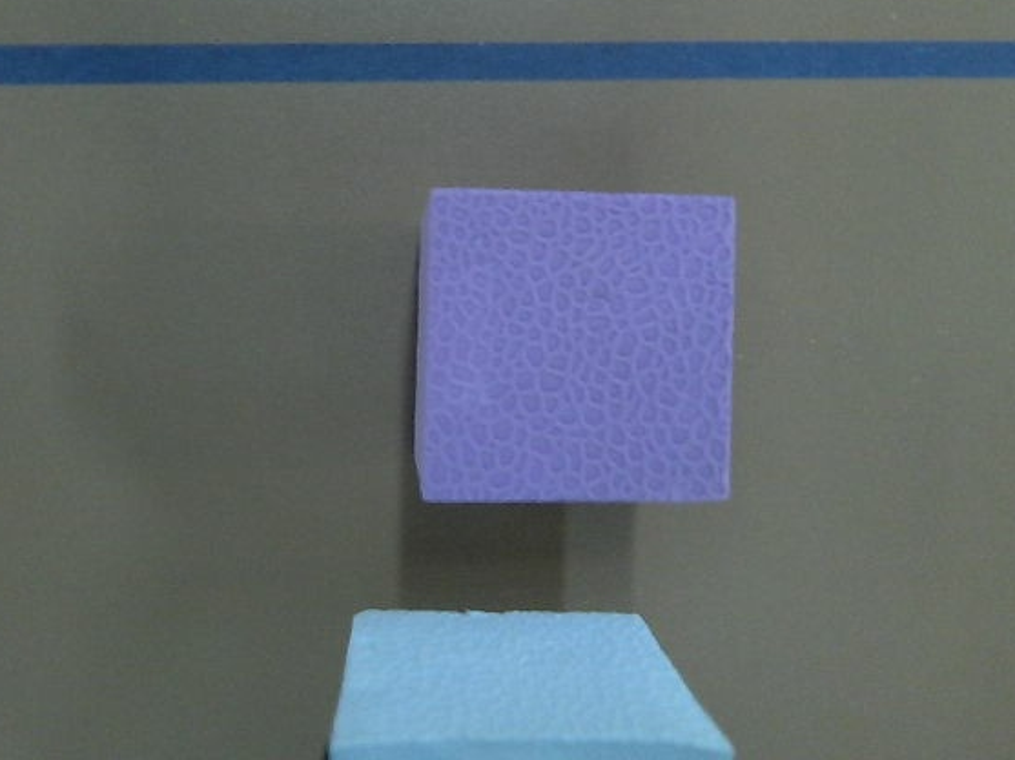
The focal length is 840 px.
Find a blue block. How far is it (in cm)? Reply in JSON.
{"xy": [523, 686], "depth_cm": 12.1}
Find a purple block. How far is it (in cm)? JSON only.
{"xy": [576, 336], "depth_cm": 16.3}
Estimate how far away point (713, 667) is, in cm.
22.8
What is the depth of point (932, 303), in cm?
23.1
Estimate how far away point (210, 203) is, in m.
0.218
